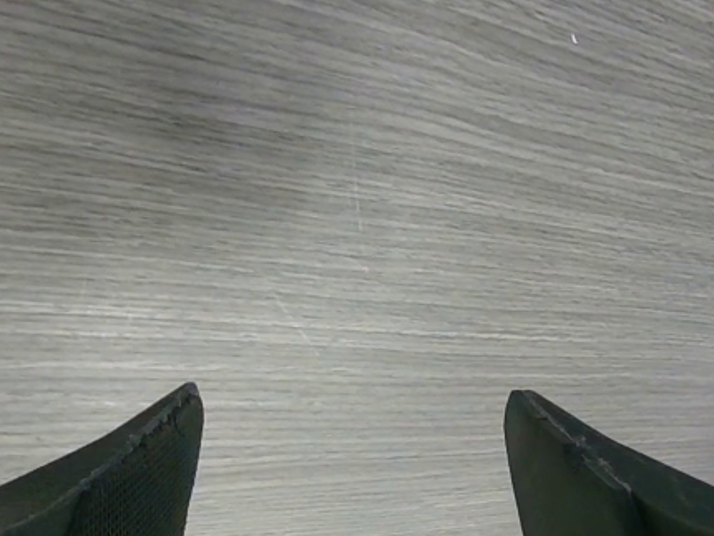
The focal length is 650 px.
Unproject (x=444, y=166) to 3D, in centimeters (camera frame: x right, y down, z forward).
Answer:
(2.8, -3.2, 20.8)

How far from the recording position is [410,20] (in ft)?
0.613

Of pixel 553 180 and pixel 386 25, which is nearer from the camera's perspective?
pixel 386 25

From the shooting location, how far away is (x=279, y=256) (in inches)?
7.87

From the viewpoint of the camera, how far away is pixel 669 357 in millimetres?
284

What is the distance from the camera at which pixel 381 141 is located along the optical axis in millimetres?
197

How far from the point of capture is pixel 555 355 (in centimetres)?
25.8

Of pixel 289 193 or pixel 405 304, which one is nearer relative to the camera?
pixel 289 193

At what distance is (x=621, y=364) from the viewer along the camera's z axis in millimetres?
274

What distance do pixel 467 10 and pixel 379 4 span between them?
2.7cm

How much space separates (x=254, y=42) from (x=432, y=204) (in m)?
0.074

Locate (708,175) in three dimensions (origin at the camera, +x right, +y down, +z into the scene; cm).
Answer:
(13.6, -3.6, 25.0)

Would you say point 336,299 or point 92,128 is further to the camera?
point 336,299

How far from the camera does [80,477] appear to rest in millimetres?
92

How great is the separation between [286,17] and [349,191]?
52 millimetres

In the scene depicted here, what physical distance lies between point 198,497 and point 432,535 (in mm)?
108

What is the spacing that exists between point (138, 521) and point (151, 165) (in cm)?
10.1

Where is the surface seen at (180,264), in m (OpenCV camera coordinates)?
(-0.051, -0.001, 0.190)

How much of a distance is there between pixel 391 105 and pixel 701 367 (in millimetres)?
204

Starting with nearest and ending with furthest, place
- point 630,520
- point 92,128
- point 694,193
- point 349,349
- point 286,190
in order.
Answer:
point 630,520 → point 92,128 → point 286,190 → point 349,349 → point 694,193

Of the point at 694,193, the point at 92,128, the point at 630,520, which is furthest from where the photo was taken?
the point at 694,193

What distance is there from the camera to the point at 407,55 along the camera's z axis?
7.49 inches

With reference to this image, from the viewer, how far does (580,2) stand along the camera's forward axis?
0.203 m
